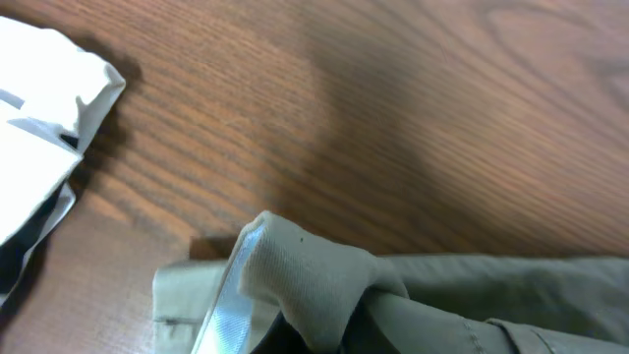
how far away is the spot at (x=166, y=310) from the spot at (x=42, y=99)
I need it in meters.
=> Around 0.123 m, point to point.
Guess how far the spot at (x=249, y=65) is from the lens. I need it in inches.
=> Close to 8.4 in.
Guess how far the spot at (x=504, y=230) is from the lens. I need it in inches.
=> Around 8.5 in.
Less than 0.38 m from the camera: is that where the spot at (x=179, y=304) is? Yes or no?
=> yes
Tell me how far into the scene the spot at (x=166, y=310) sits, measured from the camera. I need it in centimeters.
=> Depth: 17.0 cm.
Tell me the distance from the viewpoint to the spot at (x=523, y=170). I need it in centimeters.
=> About 22.7 cm.
